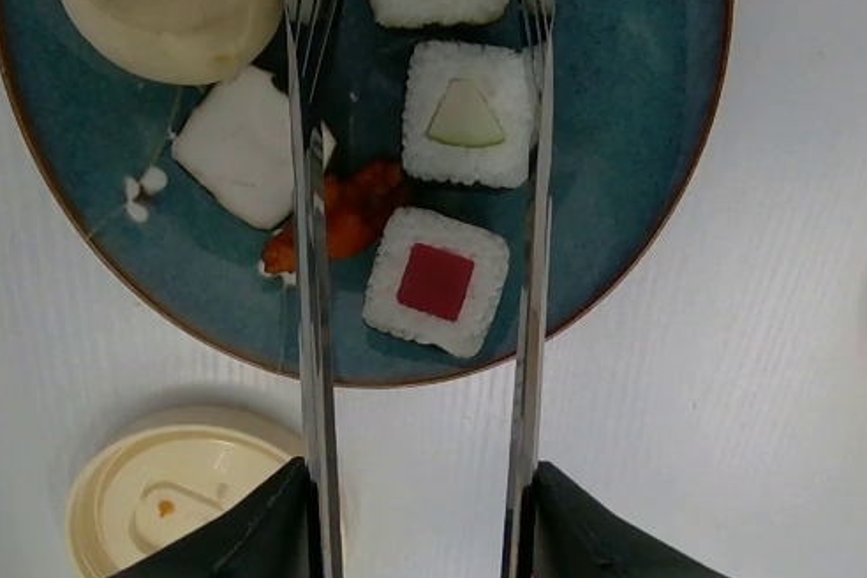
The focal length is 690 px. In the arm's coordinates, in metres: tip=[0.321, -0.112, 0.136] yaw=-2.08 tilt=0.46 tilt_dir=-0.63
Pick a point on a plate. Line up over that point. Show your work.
Plate: pixel (640, 23)
Spot straight below the gripper: (414, 350)
Error right in the picture ≈ 0.070 m
Error up in the picture ≈ 0.096 m
Picture right, in the arm's axes = (cos(yaw), sin(yaw)) = (cos(-2.08), sin(-2.08)) = (-0.487, -0.873)
Picture up, in the arm's axes = (-sin(yaw), cos(yaw)) = (0.873, -0.487)
Move = error right * picture right + error up * picture up = 0.070 * (-0.487, -0.873) + 0.096 * (0.873, -0.487) = (0.050, -0.108) m
Goal = tip + move = (0.321, -0.112) + (0.050, -0.108) = (0.371, -0.220) m
Length of the move = sqrt(0.050^2 + (-0.108)^2) = 0.119 m
Already lined up (within 0.02 m)? 0.119 >= 0.02, so no
